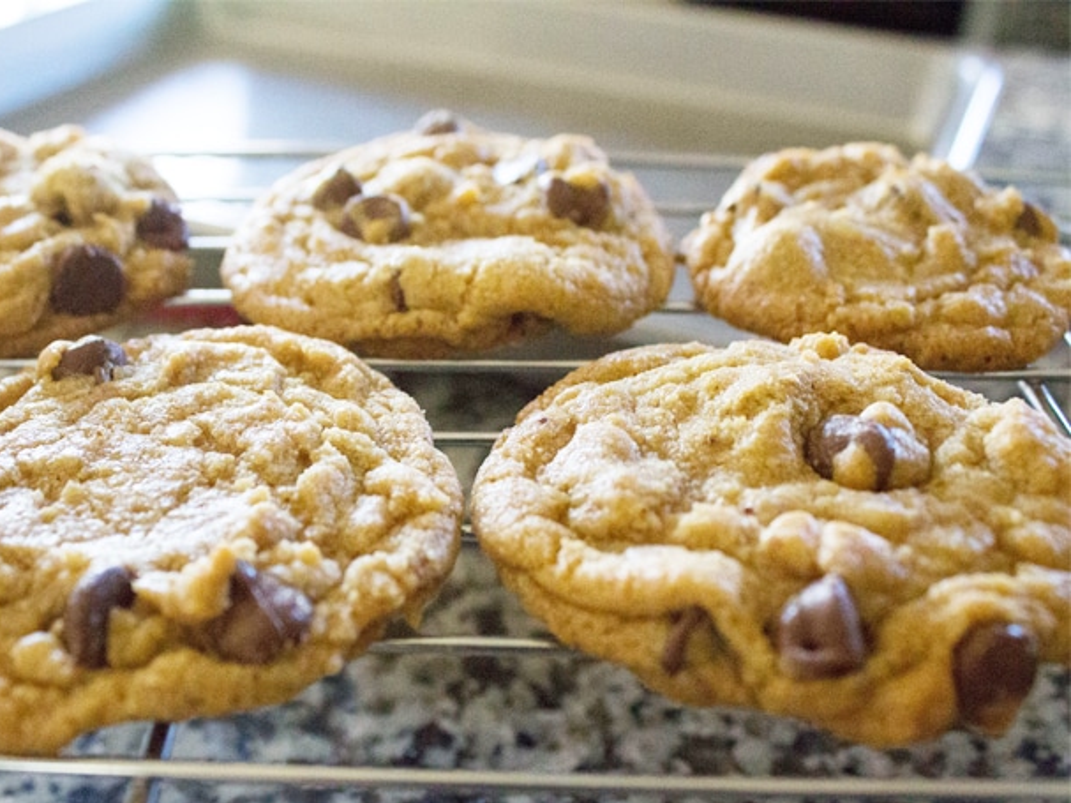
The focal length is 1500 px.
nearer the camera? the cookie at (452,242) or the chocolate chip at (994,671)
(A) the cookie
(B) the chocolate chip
B
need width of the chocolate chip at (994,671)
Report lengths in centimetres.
1.0 centimetres
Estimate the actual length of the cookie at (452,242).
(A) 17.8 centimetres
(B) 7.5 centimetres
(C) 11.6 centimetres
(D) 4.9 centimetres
B
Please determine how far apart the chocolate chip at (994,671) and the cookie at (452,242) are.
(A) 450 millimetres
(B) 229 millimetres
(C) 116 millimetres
C
